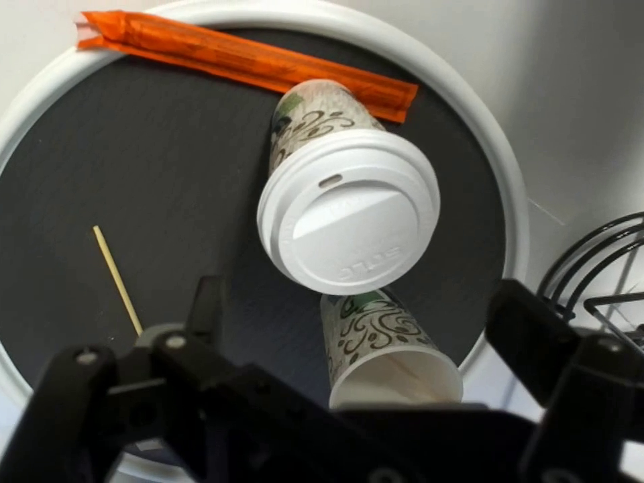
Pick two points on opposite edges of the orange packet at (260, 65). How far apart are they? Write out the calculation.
Real size ≈ 21.9 cm
Edges: (78, 23), (412, 100)
Size in the image = √((412 − 78)² + (100 − 23)²) = 343 px
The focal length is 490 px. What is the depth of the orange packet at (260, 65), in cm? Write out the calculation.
Depth = focal length × real size ÷ size in the image = 490 × 21.9 ÷ 343 = 31.3 cm
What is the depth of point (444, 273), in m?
0.410
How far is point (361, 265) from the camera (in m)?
0.247
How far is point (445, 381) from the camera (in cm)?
32.3
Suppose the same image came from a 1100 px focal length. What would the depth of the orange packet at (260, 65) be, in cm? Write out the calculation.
Depth = focal length × real size ÷ size in the image = 1100 × 21.9 ÷ 343 = 70.2 cm
